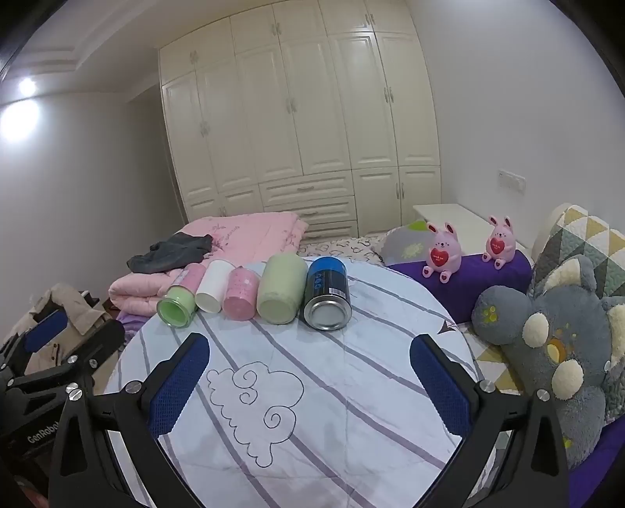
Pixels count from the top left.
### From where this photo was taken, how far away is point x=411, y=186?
Around 1.83 metres

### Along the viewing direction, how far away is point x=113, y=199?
Around 2.06 metres

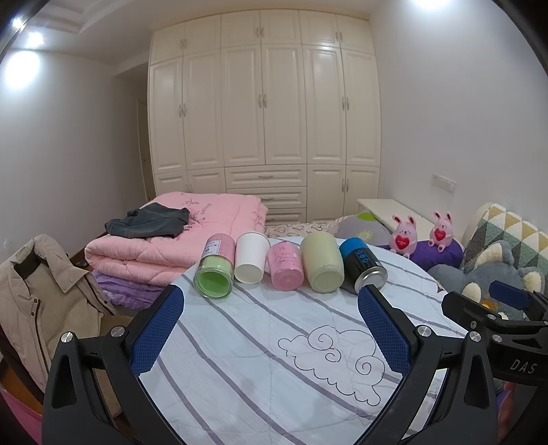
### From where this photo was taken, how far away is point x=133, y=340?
Around 0.06 metres

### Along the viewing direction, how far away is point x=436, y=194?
Around 1.12 metres

